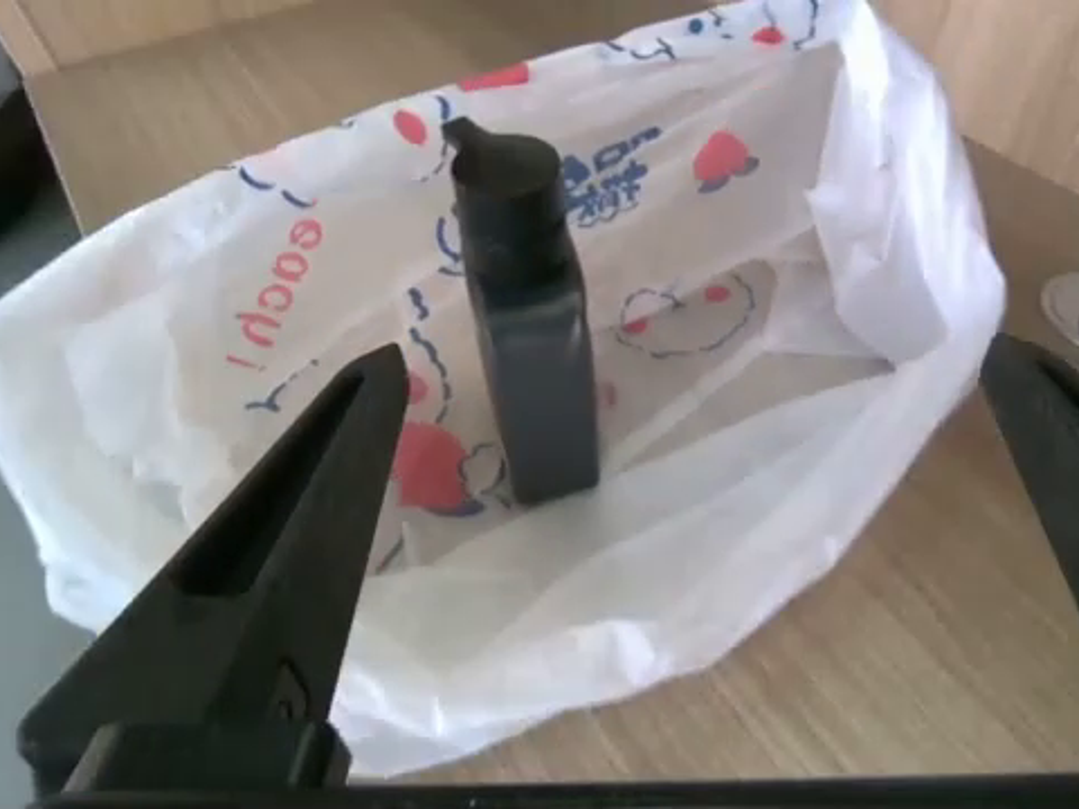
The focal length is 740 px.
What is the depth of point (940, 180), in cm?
28.6
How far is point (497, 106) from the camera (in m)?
0.257
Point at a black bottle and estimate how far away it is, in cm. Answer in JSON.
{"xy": [518, 250], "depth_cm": 22.0}
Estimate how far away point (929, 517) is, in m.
0.295
